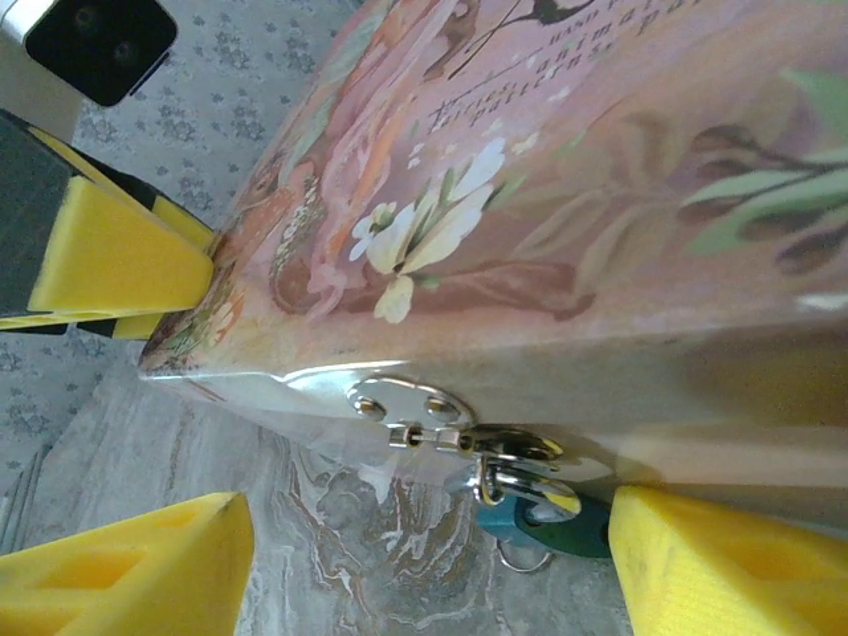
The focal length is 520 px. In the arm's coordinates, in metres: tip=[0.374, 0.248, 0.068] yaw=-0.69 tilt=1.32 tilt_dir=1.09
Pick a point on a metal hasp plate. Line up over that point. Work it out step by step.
Metal hasp plate: pixel (404, 402)
Going straight down, the gripper lands at: (571, 587)
Offset right in the image ~ 0.017 m (measured in the arm's xy plane; from this camera angle, the point appears left of the landing spot)
Offset up in the image ~ 0.003 m
Image right, in the arm's axes = (cos(yaw), sin(yaw)) = (cos(-0.69), sin(-0.69)) = (0.771, -0.637)
Image up, in the arm's axes = (-sin(yaw), cos(yaw)) = (0.637, 0.771)
Move = offset right * image right + offset up * image up = 0.017 * (0.771, -0.637) + 0.003 * (0.637, 0.771) = (0.015, -0.009) m
Goal = tip + move = (0.374, 0.248) + (0.015, -0.009) = (0.389, 0.239) m
Distance to move = sqrt(0.015**2 + (-0.009)**2) = 0.017 m
Lined up before the move (within 0.02 m)? 0.017 < 0.02, so yes
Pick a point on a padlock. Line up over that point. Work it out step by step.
Padlock: pixel (550, 526)
Going straight down, the gripper lands at: (571, 587)
Offset right in the image ~ 0.012 m (measured in the arm's xy plane; from this camera angle, the point appears left of the landing spot)
Offset up in the image ~ 0.002 m
Image right, in the arm's axes = (cos(yaw), sin(yaw)) = (cos(-0.69), sin(-0.69)) = (0.771, -0.637)
Image up, in the arm's axes = (-sin(yaw), cos(yaw)) = (0.637, 0.771)
Move = offset right * image right + offset up * image up = 0.012 * (0.771, -0.637) + 0.002 * (0.637, 0.771) = (0.011, -0.006) m
Goal = tip + move = (0.374, 0.248) + (0.011, -0.006) = (0.385, 0.242) m
Distance to move = sqrt(0.011**2 + (-0.006)**2) = 0.013 m
Lined up before the move (within 0.02 m)? 0.013 < 0.02, so yes
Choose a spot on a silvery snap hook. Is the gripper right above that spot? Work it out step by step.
Silvery snap hook: pixel (541, 496)
Going straight down, the gripper lands at: (571, 587)
Offset right in the image ~ 0.019 m (measured in the arm's xy plane; from this camera angle, the point appears left of the landing spot)
Offset up in the image ~ 0.000 m
Image right, in the arm's axes = (cos(yaw), sin(yaw)) = (cos(-0.69), sin(-0.69)) = (0.771, -0.637)
Image up, in the arm's axes = (-sin(yaw), cos(yaw)) = (0.637, 0.771)
Move = offset right * image right + offset up * image up = 0.019 * (0.771, -0.637) + 0.000 * (0.637, 0.771) = (0.015, -0.012) m
Goal = tip + move = (0.374, 0.248) + (0.015, -0.012) = (0.389, 0.236) m
Distance to move = sqrt(0.015**2 + (-0.012)**2) = 0.019 m
Lined up (within 0.02 m)? 0.019 < 0.02, so yes
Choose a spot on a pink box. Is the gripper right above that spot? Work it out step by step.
Pink box: pixel (557, 174)
Going straight down, the gripper lands at: (571, 587)
Offset right in the image ~ 0.050 m (measured in the arm's xy plane; from this camera angle, the point appears left of the landing spot)
Offset up in the image ~ 0.014 m
Image right, in the arm's axes = (cos(yaw), sin(yaw)) = (cos(-0.69), sin(-0.69)) = (0.771, -0.637)
Image up, in the arm's axes = (-sin(yaw), cos(yaw)) = (0.637, 0.771)
Move = offset right * image right + offset up * image up = 0.050 * (0.771, -0.637) + 0.014 * (0.637, 0.771) = (0.047, -0.021) m
Goal = tip + move = (0.374, 0.248) + (0.047, -0.021) = (0.421, 0.227) m
Distance to move = sqrt(0.047**2 + (-0.021)**2) = 0.051 m
Lined up (within 0.02 m)? 0.051 >= 0.02, so no
